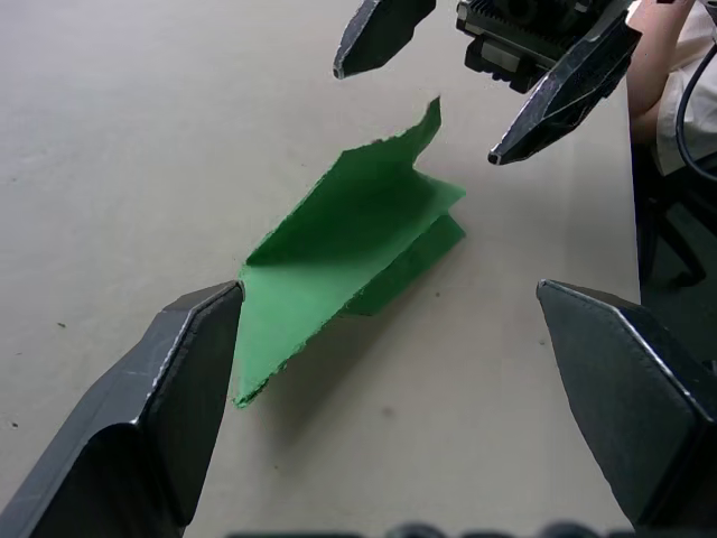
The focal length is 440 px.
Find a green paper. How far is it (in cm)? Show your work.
Pixel: (372, 224)
Opposite edges: (297, 207), (384, 305)
Size in the image = sqrt((384 - 297)**2 + (305 - 207)**2) = 131 px
Physical size ~ 5.4 cm
Distance = focal length * physical size / size in the image = 440 * 5.4 / 131 = 18.1 cm
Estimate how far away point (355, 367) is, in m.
0.165
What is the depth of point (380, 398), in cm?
16.1
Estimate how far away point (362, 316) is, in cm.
17.9
